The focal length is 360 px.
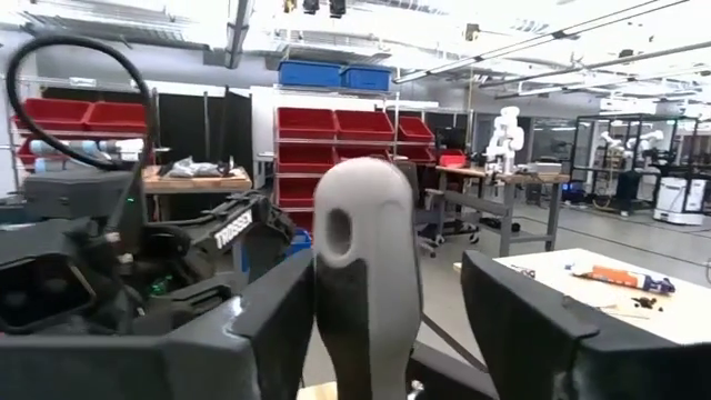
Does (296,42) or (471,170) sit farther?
(296,42)

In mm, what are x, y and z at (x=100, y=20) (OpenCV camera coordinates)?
(-2982, -2102, 4106)

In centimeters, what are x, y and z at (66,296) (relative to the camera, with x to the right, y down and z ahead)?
(-16.8, 5.4, 20.4)

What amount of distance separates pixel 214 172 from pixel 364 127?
1.681 metres

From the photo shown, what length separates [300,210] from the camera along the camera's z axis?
3318 millimetres

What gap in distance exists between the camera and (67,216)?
0.790ft

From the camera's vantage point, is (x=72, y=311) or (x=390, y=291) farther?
(x=72, y=311)

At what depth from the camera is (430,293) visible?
116.55 inches

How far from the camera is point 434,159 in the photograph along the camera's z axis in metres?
4.140

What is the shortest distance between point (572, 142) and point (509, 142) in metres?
3.001

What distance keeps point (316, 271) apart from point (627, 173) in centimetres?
631.8

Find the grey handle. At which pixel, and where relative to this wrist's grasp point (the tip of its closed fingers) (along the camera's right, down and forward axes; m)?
(367, 278), offset (-0.008, 0.000, -0.024)

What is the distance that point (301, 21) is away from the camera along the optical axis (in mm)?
4364

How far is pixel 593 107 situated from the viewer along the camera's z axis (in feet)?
17.880

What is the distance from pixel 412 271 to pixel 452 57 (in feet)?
18.237

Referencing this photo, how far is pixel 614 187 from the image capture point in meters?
5.210

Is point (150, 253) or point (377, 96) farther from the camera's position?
point (377, 96)

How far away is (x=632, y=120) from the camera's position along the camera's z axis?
512.4cm
